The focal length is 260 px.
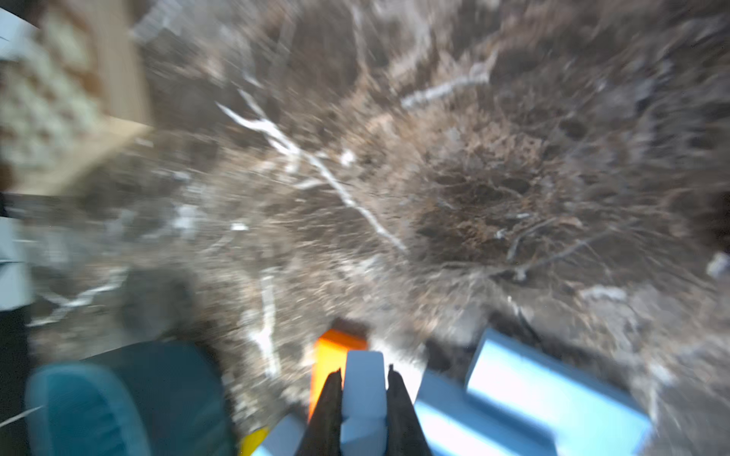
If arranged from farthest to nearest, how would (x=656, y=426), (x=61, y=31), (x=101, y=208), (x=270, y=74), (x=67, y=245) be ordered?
1. (x=67, y=245)
2. (x=101, y=208)
3. (x=61, y=31)
4. (x=270, y=74)
5. (x=656, y=426)

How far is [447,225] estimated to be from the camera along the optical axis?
13.4 centimetres

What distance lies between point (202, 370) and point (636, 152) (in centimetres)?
28.8

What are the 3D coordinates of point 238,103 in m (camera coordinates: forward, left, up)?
(0.185, 0.089, 0.088)

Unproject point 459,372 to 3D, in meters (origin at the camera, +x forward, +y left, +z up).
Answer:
(0.137, -0.053, -0.069)

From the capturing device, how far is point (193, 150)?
0.684ft

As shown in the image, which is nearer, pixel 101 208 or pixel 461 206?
pixel 461 206

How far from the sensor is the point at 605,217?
10.7cm

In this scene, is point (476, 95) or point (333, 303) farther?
point (333, 303)

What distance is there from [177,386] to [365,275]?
0.518 feet

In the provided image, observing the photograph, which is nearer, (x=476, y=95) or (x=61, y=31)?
(x=476, y=95)

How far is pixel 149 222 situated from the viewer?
0.791 ft

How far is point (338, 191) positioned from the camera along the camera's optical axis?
0.517 ft

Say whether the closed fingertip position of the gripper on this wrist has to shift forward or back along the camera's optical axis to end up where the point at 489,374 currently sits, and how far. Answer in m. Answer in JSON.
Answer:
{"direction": "forward", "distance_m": 0.022}

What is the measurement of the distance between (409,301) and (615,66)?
0.13 m

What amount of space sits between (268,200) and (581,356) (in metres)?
0.19

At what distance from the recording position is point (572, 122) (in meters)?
0.11

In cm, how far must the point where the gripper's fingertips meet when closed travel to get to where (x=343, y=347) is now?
5.7

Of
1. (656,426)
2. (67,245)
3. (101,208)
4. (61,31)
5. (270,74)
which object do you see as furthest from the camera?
(67,245)

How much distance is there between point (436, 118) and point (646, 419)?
0.14 m

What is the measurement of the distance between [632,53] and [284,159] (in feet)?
0.57

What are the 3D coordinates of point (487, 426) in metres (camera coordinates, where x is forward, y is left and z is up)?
(0.114, -0.056, -0.080)

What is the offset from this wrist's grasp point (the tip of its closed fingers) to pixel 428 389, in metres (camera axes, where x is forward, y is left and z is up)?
(0.032, -0.033, -0.021)

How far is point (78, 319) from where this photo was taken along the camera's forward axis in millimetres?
321

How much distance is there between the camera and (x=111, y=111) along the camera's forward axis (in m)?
0.20

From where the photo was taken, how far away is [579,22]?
4.18 inches

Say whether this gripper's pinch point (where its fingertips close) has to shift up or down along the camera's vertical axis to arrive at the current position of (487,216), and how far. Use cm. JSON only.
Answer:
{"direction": "up", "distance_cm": 5.9}
